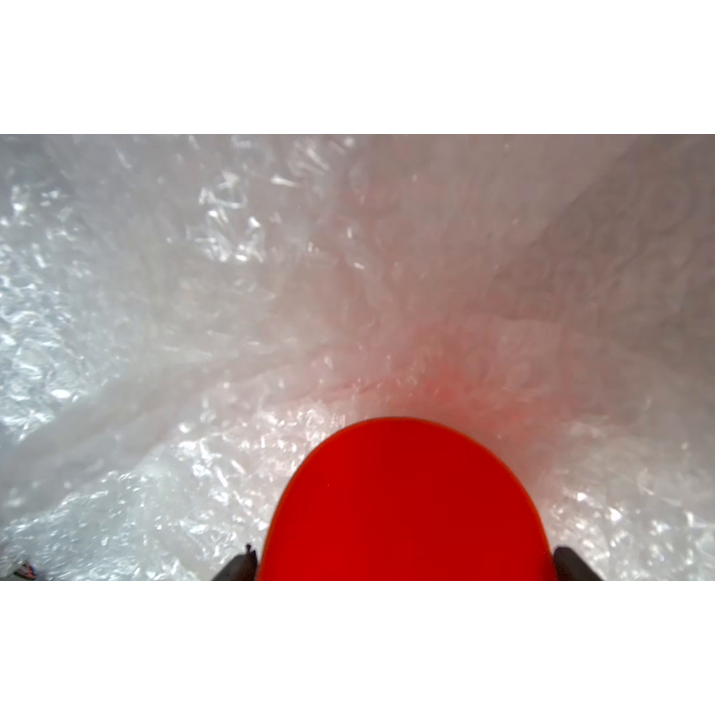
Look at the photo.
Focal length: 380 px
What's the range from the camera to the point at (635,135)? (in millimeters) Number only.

82

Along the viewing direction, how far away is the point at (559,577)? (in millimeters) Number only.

82

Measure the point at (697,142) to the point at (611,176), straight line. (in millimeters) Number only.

19

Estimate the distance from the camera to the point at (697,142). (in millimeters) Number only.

78

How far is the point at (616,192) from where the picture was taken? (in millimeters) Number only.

84

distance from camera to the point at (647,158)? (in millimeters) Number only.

82

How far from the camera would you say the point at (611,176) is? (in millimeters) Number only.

84

